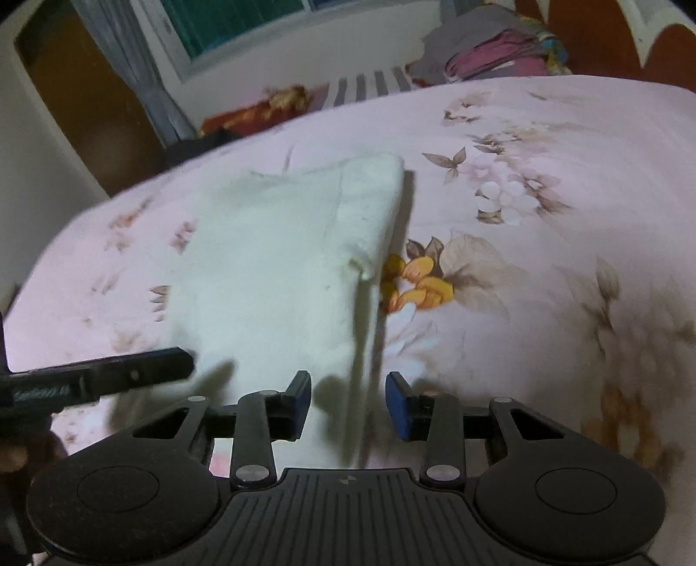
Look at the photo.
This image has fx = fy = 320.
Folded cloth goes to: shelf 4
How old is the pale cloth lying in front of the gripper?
The photo can't show how old the cloth is.

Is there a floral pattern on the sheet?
Yes, it has flowers.

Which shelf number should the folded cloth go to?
The folded cloth should go to shelf 4.

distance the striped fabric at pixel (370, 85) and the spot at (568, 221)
141.0cm.

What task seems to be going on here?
The gripper seems to be folding or handling a piece of cloth.

